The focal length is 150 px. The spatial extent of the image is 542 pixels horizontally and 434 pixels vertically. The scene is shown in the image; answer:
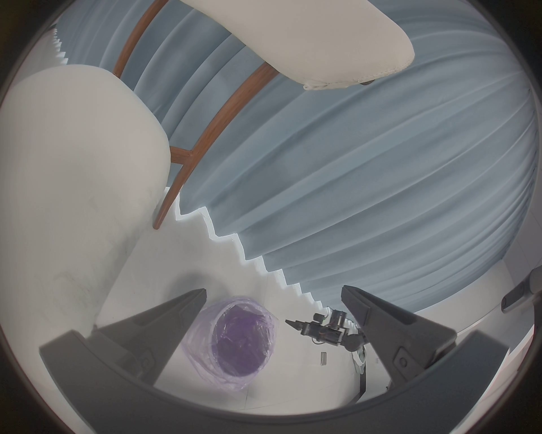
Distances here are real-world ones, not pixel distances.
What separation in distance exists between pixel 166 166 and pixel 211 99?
275 millimetres

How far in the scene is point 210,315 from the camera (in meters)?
0.299

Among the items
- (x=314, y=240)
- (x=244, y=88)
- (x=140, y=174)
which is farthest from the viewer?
(x=314, y=240)

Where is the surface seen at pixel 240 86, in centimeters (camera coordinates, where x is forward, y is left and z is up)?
(17.4, 4.6, 19.9)

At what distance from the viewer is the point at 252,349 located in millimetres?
352

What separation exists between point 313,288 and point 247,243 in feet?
1.998

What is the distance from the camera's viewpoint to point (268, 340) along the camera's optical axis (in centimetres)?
37.0

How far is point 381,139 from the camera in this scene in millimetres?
323

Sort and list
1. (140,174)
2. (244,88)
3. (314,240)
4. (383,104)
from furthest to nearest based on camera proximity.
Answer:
(314,240) > (383,104) > (244,88) > (140,174)

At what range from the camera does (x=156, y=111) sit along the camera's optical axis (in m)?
0.362

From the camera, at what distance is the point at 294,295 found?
978mm

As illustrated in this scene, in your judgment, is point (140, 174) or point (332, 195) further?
point (332, 195)

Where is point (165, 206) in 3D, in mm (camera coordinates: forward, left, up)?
(372, 310, 32)

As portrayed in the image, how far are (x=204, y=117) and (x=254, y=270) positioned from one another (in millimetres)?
744

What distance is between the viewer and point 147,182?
5.37 inches

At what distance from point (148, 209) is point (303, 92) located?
1.228ft

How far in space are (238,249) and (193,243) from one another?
254mm

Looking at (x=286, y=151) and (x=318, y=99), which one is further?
(x=286, y=151)

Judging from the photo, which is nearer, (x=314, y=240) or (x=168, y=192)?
(x=168, y=192)

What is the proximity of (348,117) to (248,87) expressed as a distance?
1.076ft

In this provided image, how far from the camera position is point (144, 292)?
35.1cm

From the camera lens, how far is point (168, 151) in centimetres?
18.8

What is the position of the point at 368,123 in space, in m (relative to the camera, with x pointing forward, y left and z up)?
(0.323, -0.277, 0.265)
